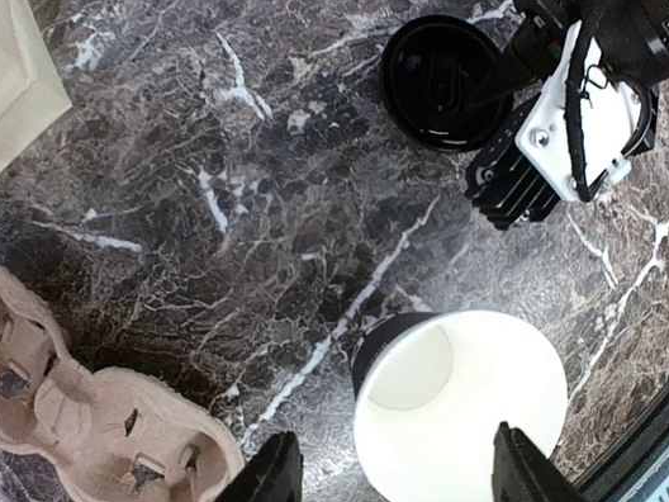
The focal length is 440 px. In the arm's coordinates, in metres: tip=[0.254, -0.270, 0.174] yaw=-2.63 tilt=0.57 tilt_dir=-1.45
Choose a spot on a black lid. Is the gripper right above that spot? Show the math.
Black lid: pixel (436, 61)
Where the gripper would land: (331, 342)
Offset right in the image ≈ 0.067 m
Offset up in the image ≈ 0.175 m
Image right, in the arm's axes = (cos(yaw), sin(yaw)) = (cos(-2.63), sin(-2.63)) = (-0.872, -0.490)
Image up, in the arm's axes = (-sin(yaw), cos(yaw)) = (0.490, -0.872)
Move = offset right × image right + offset up × image up = 0.067 × (-0.872, -0.490) + 0.175 × (0.490, -0.872) = (0.027, -0.185) m
New position = tip + move = (0.254, -0.270) + (0.027, -0.185) = (0.281, -0.455) m
Distance to move = √(0.027² + (-0.185)²) = 0.187 m
Lined up (within 0.02 m)? 0.187 ≥ 0.02, so no
